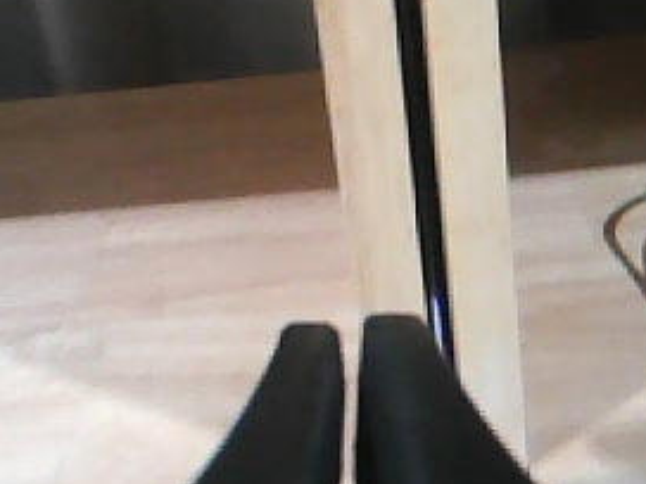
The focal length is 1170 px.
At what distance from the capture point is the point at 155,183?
20.45 inches

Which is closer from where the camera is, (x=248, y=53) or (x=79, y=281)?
(x=79, y=281)

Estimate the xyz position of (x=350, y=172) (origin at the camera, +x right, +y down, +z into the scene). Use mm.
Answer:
(7, -17, 289)

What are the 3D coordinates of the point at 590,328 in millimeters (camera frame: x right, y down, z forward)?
(89, 29, 396)

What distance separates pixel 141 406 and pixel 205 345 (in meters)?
0.034

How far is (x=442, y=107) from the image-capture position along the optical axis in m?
0.283

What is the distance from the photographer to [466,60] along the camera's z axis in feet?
0.908

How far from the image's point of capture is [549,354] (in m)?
0.387

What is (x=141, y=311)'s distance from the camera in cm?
43.7

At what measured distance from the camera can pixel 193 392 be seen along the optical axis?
394 millimetres

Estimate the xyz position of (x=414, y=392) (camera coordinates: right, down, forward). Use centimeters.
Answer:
(0.8, 1.3, 10.1)

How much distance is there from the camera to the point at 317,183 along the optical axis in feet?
1.642

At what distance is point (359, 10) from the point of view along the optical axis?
0.872ft

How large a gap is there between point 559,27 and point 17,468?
404 millimetres

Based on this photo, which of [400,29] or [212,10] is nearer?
[400,29]

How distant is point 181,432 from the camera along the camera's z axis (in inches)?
14.90

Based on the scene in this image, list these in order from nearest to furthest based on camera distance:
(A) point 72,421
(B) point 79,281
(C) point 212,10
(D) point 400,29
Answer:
(D) point 400,29, (A) point 72,421, (B) point 79,281, (C) point 212,10

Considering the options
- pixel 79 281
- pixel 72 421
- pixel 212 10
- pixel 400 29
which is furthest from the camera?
pixel 212 10

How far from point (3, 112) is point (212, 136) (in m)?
0.130

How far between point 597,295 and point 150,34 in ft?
1.250

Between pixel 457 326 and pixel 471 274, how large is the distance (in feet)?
0.056

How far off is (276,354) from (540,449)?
26.1 cm

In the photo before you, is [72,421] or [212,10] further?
[212,10]
